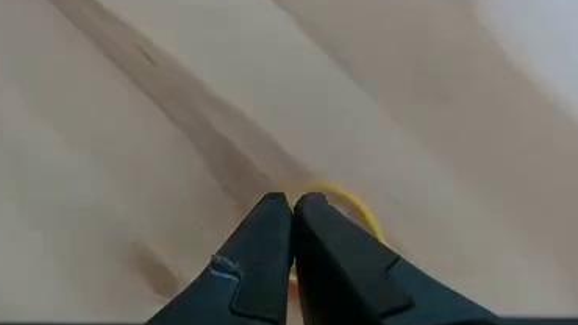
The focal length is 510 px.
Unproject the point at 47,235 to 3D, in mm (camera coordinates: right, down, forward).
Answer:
(-83, 25, 169)

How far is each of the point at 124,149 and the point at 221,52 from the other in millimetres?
48

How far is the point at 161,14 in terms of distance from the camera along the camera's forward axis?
0.176 metres

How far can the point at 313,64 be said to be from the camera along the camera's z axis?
0.176 meters

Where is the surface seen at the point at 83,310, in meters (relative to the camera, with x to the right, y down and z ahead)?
(-0.069, 0.049, 0.168)

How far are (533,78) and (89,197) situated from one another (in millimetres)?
157

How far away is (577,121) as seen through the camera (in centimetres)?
17.7

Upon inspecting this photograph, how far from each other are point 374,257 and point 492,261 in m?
0.111

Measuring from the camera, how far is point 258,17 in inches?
6.95

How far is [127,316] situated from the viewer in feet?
0.552

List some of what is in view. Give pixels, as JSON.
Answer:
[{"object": "thin yellow rubber band", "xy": [344, 202]}]

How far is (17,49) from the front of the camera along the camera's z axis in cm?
17.3

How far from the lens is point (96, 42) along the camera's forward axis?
0.572ft

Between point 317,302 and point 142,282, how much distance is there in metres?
0.100

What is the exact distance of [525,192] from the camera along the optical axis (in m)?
0.175
